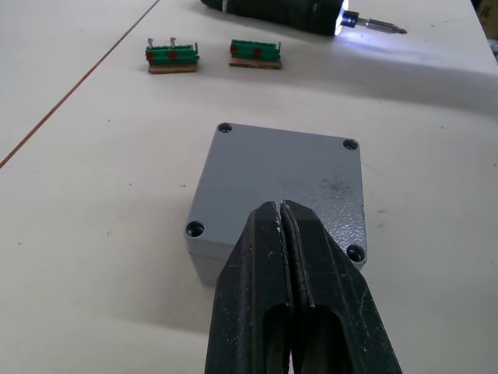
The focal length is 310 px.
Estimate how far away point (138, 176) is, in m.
0.208
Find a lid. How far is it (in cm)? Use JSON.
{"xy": [284, 177], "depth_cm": 14.2}
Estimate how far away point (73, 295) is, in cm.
15.9
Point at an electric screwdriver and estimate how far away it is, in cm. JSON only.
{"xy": [281, 12], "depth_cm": 31.8}
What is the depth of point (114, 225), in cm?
18.5
